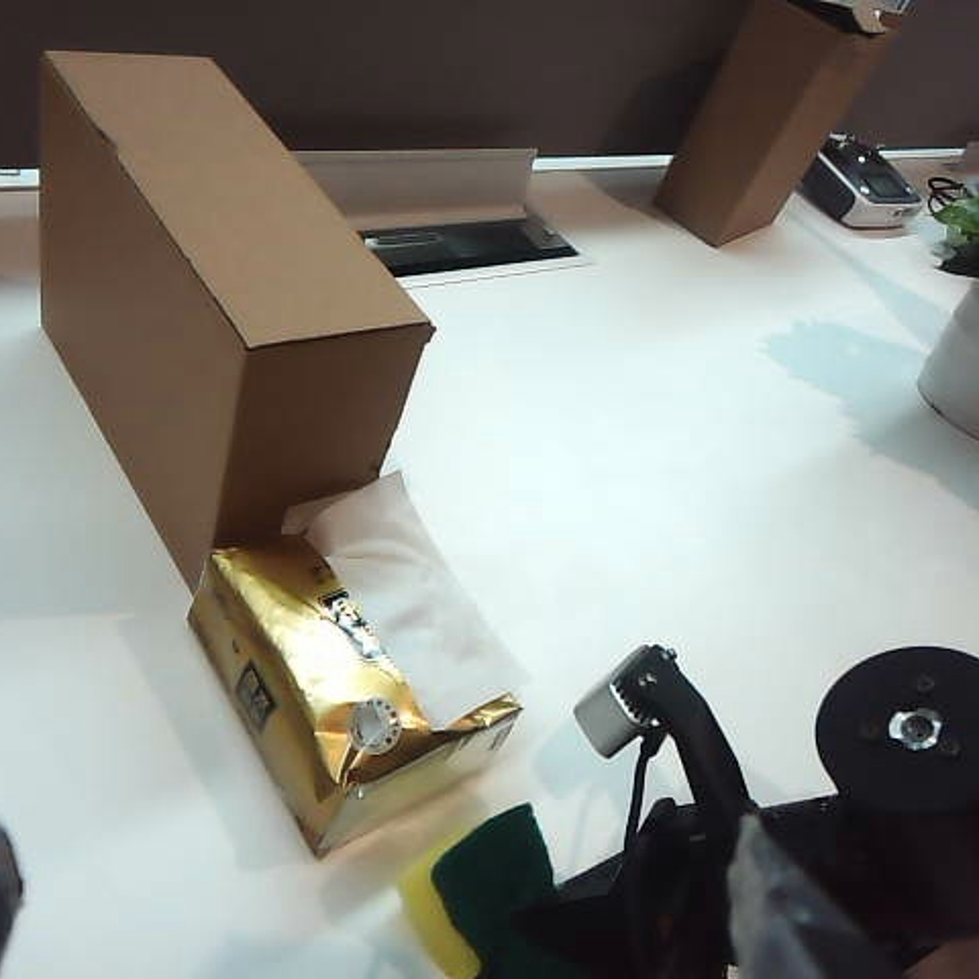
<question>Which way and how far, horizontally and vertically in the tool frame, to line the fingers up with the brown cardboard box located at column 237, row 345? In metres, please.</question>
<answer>left 0.082, down 0.046</answer>
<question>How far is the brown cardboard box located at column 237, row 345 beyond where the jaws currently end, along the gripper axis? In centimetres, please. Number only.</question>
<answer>28.0</answer>
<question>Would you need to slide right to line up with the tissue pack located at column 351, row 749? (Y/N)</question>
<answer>N</answer>
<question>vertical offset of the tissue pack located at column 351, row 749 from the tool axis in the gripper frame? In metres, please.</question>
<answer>down 0.199</answer>
